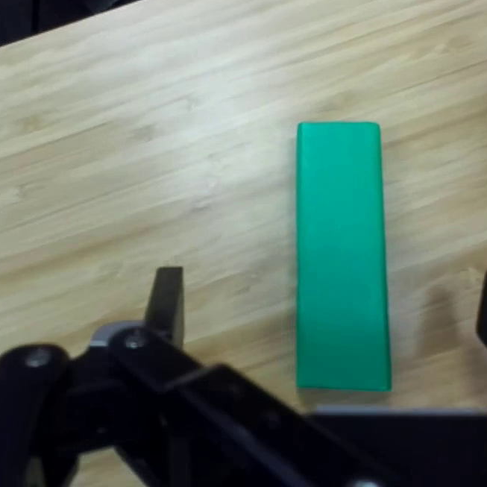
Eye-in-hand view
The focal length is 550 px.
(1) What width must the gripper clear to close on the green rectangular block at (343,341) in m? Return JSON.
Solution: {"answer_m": 0.029}
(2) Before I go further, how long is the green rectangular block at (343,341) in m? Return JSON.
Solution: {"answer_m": 0.089}
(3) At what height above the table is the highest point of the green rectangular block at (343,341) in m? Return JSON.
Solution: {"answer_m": 0.018}
